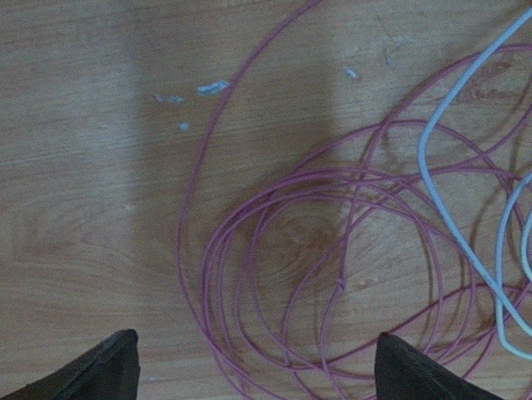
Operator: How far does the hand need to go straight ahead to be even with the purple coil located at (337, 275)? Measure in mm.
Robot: For the fingertips to be even with the purple coil located at (337, 275), the arm must advance 31 mm.
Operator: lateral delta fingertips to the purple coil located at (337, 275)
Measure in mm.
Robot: Centering the tool tip on the purple coil located at (337, 275) calls for a sideways translation of 26 mm right.
